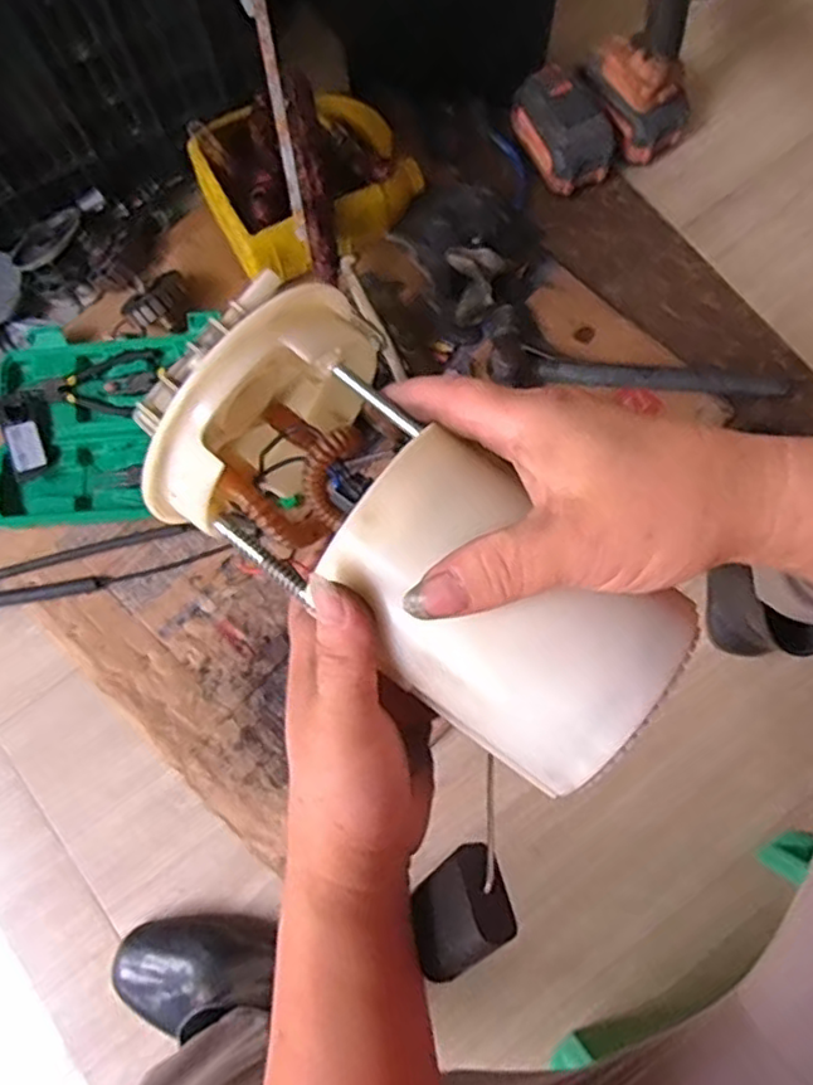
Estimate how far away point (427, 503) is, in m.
0.27
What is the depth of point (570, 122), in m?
0.86
